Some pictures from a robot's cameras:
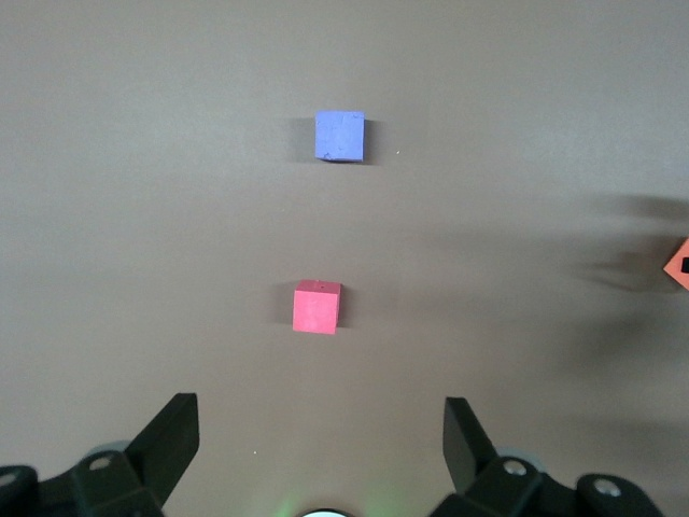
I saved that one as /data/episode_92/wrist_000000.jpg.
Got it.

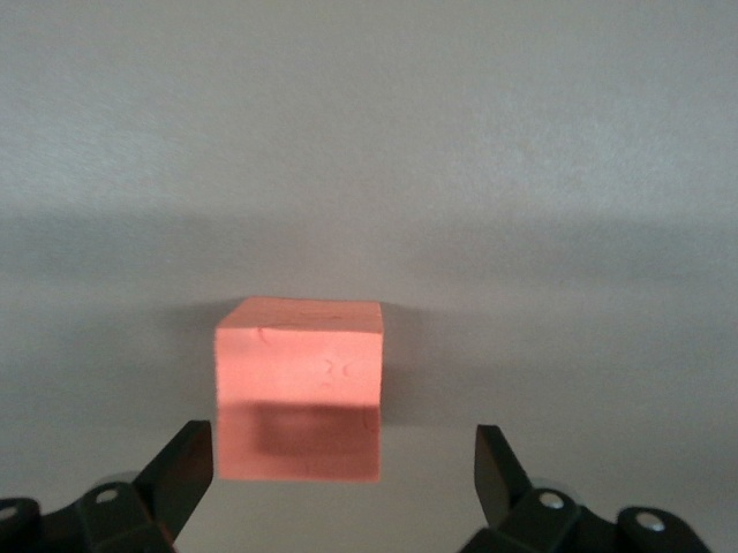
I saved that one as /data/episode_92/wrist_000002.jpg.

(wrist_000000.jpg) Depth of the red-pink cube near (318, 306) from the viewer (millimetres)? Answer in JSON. {"answer_mm": 576}
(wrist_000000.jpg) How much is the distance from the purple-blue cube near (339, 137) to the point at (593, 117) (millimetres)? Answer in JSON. {"answer_mm": 352}
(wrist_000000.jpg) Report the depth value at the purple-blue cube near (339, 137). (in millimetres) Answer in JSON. {"answer_mm": 531}
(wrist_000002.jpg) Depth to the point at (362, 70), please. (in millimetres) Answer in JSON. {"answer_mm": 195}
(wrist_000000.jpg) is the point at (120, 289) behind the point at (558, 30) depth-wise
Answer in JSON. {"answer": true}
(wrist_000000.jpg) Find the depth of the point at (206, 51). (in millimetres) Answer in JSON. {"answer_mm": 571}
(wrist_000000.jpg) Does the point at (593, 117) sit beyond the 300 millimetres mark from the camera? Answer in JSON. {"answer": true}
